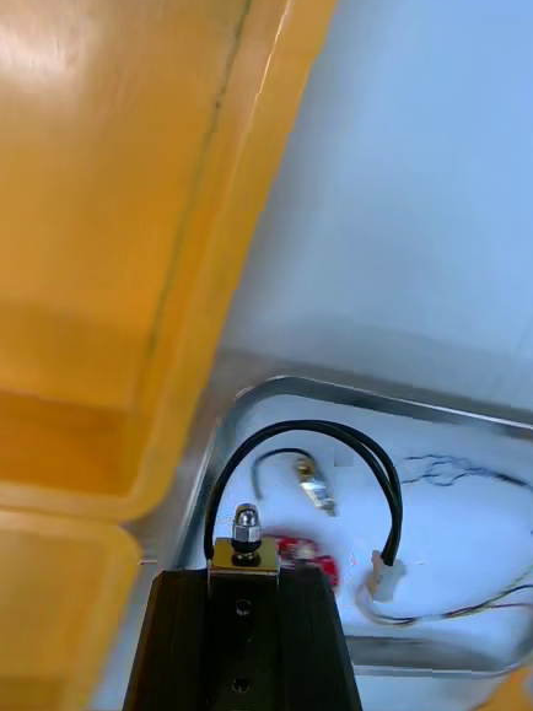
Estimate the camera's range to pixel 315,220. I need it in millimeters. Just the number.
254
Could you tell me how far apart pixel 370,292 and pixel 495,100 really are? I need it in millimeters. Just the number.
112
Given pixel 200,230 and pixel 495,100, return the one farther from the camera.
pixel 495,100
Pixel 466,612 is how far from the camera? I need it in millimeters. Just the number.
426
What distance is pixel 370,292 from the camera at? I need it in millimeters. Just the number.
278
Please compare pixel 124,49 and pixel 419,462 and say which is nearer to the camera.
pixel 124,49
